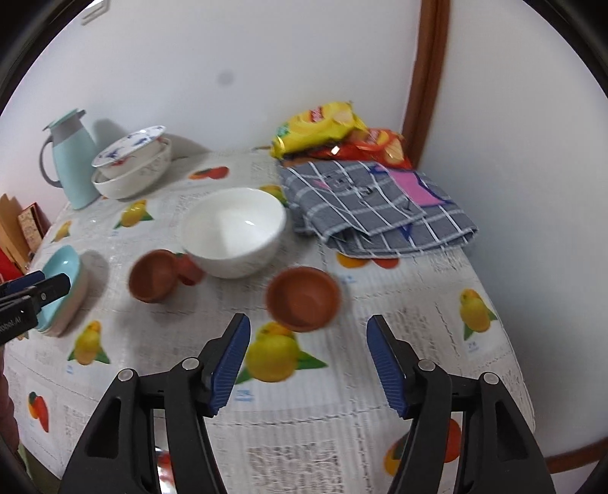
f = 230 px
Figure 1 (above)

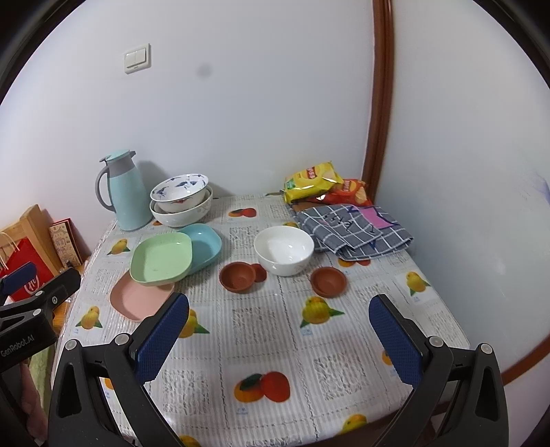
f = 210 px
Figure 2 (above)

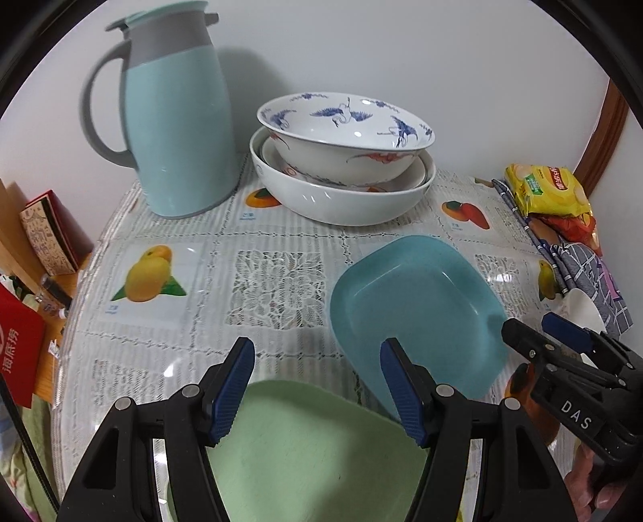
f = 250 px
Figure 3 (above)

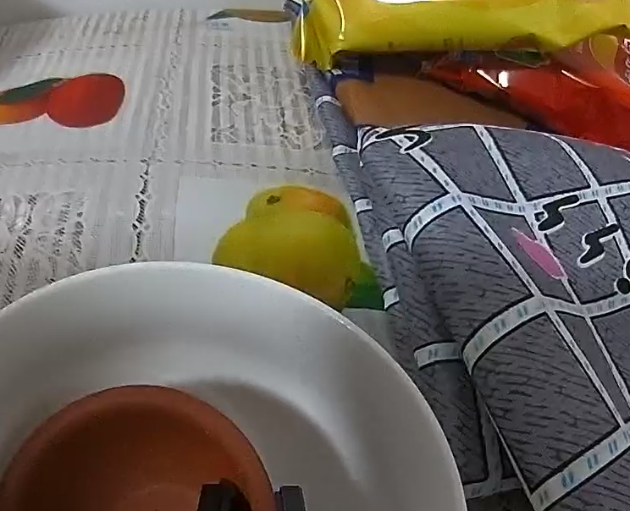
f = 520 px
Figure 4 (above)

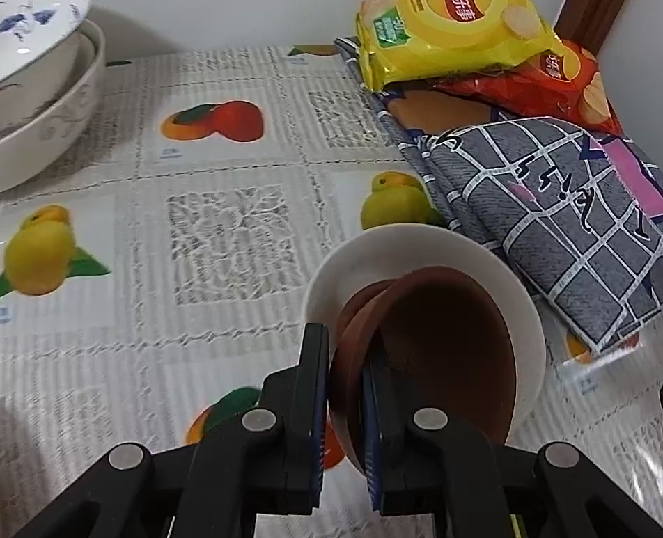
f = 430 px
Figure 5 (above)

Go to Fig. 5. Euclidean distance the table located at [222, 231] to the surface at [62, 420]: 15.2 cm.
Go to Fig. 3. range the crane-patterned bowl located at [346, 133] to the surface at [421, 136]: 10.4 cm.
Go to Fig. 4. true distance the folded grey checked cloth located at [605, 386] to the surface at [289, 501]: 9.2 cm.
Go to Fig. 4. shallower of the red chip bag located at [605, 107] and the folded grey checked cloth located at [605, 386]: The folded grey checked cloth.
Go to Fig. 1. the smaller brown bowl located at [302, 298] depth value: 24.1 cm.
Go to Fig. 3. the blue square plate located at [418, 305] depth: 19.5 cm.
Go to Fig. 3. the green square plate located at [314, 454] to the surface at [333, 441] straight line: 1.5 cm.
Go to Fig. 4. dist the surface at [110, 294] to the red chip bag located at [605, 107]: 26.4 cm.
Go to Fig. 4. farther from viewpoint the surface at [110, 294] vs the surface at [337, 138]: The surface at [337, 138].
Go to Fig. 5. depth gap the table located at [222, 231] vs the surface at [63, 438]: 8.2 cm.
